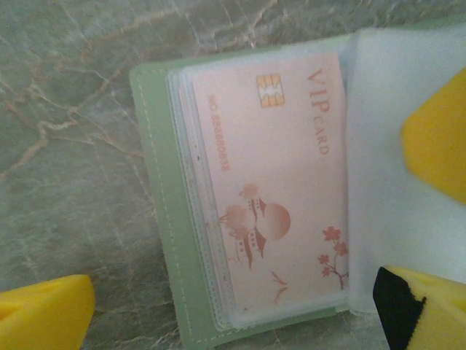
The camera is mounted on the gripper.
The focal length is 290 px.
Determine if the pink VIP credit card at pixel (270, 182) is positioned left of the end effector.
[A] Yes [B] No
B
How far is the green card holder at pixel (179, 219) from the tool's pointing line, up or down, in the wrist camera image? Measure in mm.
Up: 9 millimetres
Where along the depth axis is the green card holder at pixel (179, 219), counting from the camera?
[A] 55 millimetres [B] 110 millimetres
B
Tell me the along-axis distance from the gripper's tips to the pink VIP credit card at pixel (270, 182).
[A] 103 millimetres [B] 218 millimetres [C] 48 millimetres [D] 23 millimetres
D
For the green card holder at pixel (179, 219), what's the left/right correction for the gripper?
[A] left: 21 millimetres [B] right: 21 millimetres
A
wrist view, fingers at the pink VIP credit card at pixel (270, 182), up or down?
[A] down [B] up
B
